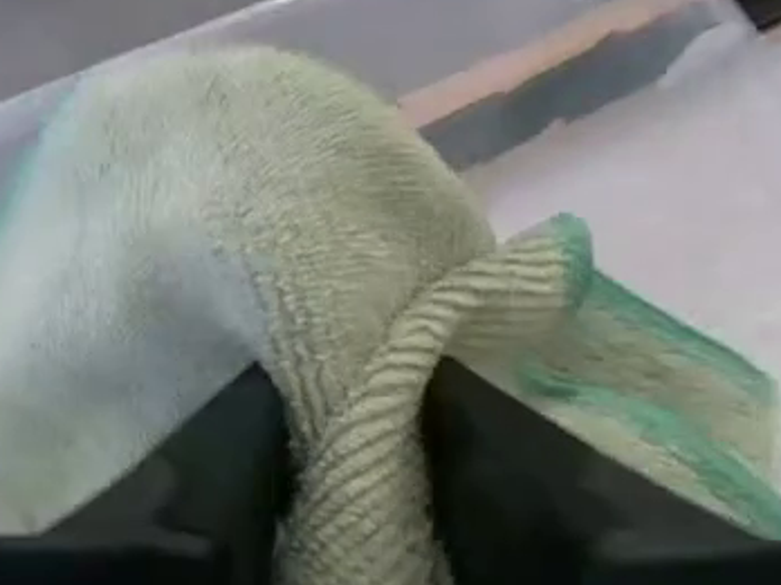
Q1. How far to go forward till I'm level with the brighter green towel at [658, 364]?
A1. 10 millimetres.

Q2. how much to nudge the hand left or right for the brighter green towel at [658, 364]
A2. 49 millimetres right.

